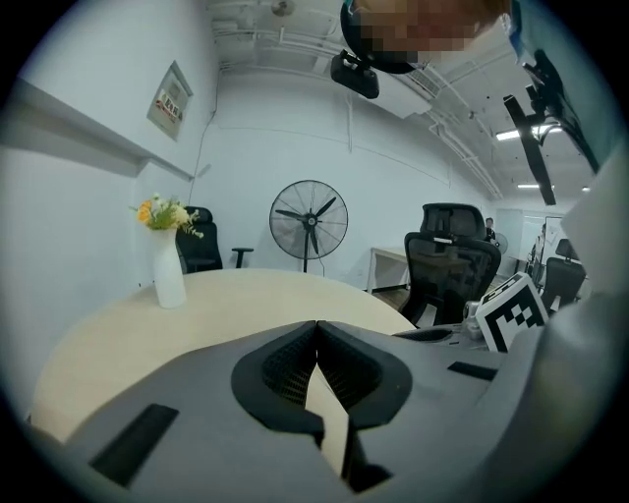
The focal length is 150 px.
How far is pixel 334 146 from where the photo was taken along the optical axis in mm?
1741

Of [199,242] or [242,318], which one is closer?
[242,318]

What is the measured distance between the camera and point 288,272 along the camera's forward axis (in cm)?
81.2

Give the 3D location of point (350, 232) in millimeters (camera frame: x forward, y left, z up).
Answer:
(1998, -508, 225)

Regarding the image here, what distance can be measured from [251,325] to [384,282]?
240.6 cm

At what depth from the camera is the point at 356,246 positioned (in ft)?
6.751

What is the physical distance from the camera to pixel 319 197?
145.0cm

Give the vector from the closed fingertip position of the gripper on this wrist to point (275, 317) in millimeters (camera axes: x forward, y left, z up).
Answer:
(280, 114, -142)

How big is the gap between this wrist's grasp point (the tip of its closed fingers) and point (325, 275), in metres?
1.920

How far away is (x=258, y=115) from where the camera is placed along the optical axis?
1.403 meters

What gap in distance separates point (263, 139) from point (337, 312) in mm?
1961

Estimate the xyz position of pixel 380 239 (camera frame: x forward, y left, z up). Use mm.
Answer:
(2159, -1034, 145)

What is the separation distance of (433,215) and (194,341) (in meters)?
1.026

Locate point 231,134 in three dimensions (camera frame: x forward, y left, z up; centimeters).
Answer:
(136.6, 96.9, 136.0)

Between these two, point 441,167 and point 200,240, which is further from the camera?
point 441,167

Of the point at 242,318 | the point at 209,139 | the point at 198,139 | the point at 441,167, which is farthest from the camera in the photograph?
the point at 441,167

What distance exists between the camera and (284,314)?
0.407 metres

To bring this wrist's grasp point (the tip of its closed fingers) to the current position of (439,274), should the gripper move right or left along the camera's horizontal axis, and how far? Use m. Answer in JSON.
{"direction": "right", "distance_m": 0.647}

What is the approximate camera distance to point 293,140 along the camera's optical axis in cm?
159.1

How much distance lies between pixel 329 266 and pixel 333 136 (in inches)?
70.41

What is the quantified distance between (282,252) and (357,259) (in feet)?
3.493

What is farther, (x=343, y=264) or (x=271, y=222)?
(x=343, y=264)

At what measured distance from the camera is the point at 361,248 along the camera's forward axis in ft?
6.843

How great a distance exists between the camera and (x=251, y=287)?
0.570 metres

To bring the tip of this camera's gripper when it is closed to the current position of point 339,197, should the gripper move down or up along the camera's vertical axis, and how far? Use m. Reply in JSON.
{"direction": "up", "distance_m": 0.578}

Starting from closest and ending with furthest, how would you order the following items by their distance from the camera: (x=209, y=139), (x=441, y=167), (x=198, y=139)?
(x=198, y=139) → (x=209, y=139) → (x=441, y=167)

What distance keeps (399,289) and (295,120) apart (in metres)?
3.104
